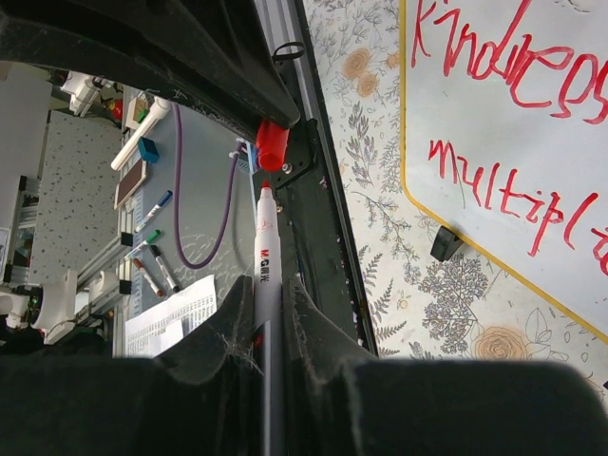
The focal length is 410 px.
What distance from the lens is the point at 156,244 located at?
2.486 feet

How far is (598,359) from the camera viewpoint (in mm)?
290

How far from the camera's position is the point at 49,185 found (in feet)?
6.970

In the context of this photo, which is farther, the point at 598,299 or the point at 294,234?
the point at 294,234

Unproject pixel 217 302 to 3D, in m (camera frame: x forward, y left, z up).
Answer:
(0.585, 0.126, -0.108)

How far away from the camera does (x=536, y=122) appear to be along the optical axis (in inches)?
9.33

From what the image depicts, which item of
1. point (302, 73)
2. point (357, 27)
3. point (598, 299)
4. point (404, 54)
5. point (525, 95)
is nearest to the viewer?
point (525, 95)

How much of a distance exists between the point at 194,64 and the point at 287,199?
378 millimetres

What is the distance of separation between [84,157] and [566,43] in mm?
2566

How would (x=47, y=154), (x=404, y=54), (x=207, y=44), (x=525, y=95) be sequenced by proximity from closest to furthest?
(x=207, y=44) < (x=525, y=95) < (x=404, y=54) < (x=47, y=154)

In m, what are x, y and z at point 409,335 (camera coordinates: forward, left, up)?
(0.383, -0.096, -0.099)

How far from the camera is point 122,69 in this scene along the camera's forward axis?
0.511 feet

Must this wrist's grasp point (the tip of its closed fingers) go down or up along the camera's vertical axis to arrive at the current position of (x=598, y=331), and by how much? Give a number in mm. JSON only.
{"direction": "down", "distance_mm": 45}

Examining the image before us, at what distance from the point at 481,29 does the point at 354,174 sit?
0.242 metres

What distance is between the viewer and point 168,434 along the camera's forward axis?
0.094 ft

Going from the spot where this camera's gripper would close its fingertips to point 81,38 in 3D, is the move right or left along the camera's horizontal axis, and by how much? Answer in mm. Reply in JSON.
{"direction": "left", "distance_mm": 65}

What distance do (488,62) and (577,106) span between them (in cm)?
5.5

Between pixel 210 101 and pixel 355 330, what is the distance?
0.308 metres

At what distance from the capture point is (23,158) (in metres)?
2.091

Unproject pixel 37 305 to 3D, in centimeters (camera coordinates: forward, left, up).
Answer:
(91.1, 62.6, -18.2)

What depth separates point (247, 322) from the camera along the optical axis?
99mm

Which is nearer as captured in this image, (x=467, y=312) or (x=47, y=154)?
(x=467, y=312)

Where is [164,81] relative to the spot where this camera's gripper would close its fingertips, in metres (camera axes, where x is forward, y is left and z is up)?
(0.015, 0.044, 0.080)

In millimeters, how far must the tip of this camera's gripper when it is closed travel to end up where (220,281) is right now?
460

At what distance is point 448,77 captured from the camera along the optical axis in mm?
276

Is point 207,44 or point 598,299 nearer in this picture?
point 207,44

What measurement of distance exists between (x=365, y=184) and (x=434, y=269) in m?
0.125
